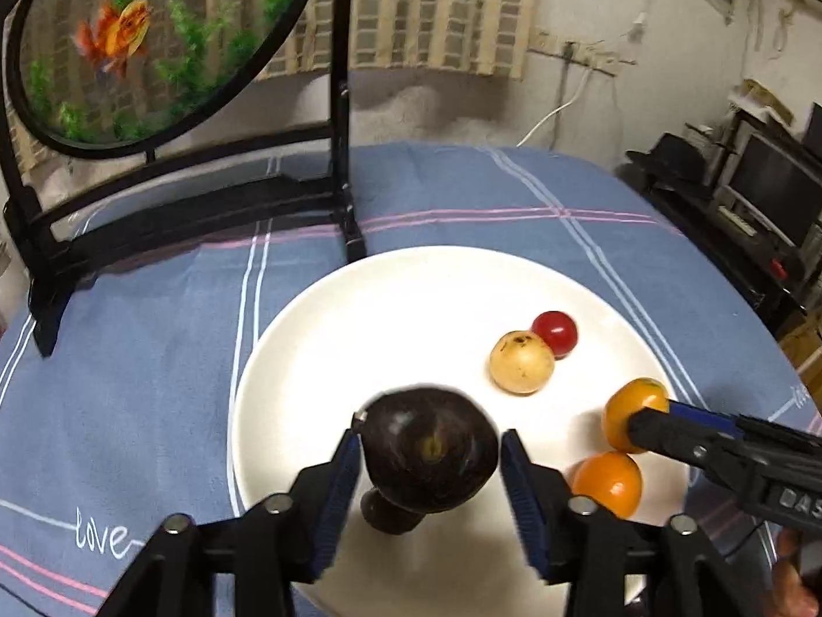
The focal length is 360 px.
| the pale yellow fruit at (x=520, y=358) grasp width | 36 mm |
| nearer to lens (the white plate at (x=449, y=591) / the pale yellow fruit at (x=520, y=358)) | the white plate |
